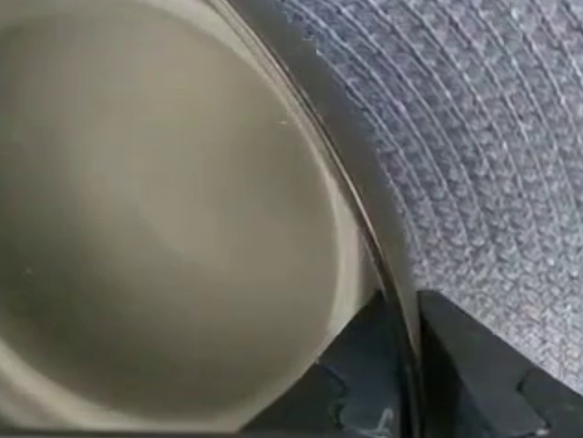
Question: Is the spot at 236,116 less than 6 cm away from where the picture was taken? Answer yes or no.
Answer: No

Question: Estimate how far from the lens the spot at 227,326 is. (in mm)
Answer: 145 mm, roughly.

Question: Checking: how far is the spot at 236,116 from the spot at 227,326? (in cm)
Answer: That's roughly 5.0 cm.

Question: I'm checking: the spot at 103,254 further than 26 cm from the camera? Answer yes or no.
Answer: No

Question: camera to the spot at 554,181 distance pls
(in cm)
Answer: Estimated at 12.5 cm.

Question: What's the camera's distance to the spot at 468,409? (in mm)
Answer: 66 mm or so.

